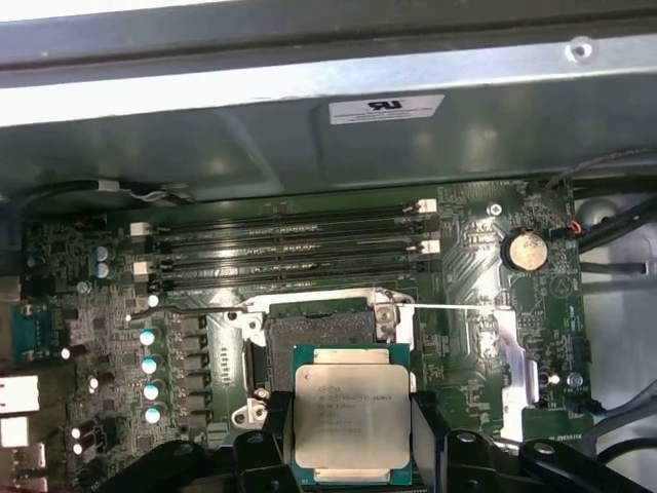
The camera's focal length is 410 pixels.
Prompt: If I'm looking through this camera, how far away is point (332, 219) in cm? Number only.
Response: 21.9

Prompt: Which of point (167, 126) and point (64, 326) is at the front, depth-wise?
Response: point (167, 126)

Prompt: what depth is point (416, 363) at
Measure in cm. Number only.
Response: 21.9

Prompt: Estimate the distance between the camera and point (46, 312). Measure in cm. Number only.
Response: 22.2

Prompt: Point (136, 387) — depth in cm? Number only.
Response: 22.1

Prompt: Estimate the camera's range to point (491, 419). Measure in cm. Number only.
Response: 21.7

